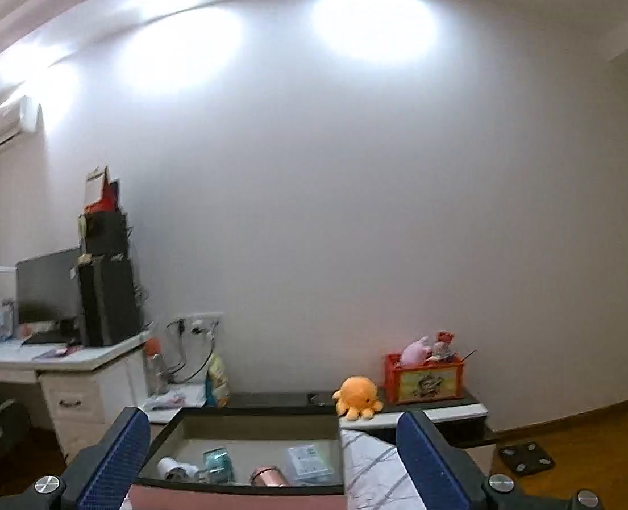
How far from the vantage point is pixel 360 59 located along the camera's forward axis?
61.50 inches

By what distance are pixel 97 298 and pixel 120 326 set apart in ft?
0.578

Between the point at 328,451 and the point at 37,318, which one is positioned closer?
the point at 328,451

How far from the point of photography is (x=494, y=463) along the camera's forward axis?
4.257 feet

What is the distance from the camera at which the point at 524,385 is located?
151.1 centimetres

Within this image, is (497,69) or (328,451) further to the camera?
(497,69)

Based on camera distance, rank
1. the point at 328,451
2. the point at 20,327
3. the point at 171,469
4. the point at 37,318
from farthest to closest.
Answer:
the point at 20,327 > the point at 37,318 > the point at 328,451 > the point at 171,469

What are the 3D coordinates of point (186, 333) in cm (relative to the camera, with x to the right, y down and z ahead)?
(-58.9, 35.5, 151.4)

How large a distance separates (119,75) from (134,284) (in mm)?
1226

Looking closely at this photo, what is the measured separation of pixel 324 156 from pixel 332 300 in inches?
25.47

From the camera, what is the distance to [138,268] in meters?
1.542

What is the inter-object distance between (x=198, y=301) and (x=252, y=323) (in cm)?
27.4

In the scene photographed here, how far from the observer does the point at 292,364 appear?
152.2 centimetres

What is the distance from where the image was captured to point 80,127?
1.580 meters

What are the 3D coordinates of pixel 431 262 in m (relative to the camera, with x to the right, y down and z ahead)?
(0.530, 0.020, 1.531)

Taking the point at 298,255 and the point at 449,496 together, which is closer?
the point at 449,496

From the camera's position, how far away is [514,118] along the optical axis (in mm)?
1549

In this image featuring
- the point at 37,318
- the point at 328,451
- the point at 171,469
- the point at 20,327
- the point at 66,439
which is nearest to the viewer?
the point at 171,469

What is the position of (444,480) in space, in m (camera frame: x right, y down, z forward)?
(0.036, 0.056, 0.073)

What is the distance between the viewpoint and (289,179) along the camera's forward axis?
154.5 centimetres

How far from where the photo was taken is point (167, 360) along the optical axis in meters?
1.511

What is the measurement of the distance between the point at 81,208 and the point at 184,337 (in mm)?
911

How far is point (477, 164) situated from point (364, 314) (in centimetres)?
92.3
